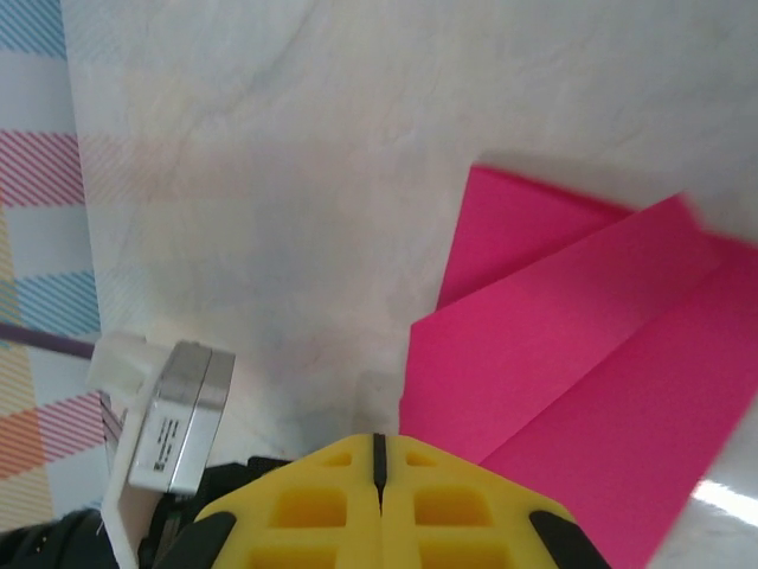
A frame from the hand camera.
How wide is the paper at <499, 355> where the fingers would close on it? 3.6 cm
Say the depth of the paper at <499, 355>. 15.4 cm
